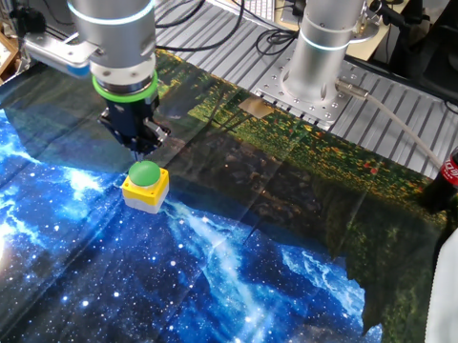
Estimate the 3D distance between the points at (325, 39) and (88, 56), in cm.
61.1
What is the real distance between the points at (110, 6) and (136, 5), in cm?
3.1
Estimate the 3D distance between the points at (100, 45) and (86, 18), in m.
0.034
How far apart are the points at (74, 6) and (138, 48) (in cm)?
8.5
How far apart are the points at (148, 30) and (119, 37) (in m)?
0.039
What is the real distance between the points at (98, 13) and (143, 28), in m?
0.058
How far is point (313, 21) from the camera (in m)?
0.981
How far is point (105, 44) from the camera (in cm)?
51.4
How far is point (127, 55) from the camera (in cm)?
53.4
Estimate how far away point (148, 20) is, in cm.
52.6
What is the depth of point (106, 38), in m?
0.507
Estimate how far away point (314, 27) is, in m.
0.987
